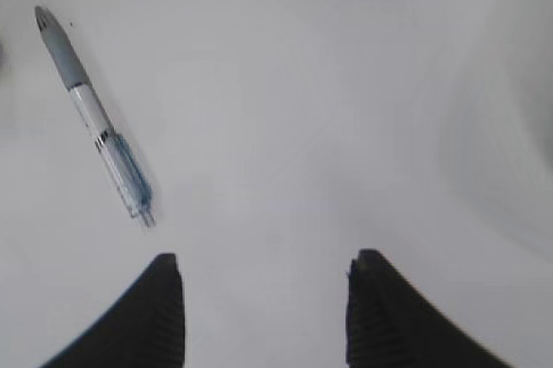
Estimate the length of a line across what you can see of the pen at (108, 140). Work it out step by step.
Physical span ≈ 14.6 cm
Opposite edges: (41, 7), (152, 225)
Span in the image = √((152 − 41)² + (225 − 7)²) = 245 px
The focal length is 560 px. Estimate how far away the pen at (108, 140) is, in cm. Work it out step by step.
Distance from the camera = focal length × physical span ÷ span in the image = 560 × 14.6 ÷ 245 = 33.4 cm
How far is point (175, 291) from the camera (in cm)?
10.5
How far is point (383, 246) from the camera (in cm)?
30.2
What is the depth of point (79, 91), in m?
0.327
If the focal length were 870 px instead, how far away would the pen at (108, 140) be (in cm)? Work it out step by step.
Distance from the camera = focal length × physical span ÷ span in the image = 870 × 14.6 ÷ 245 = 51.8 cm
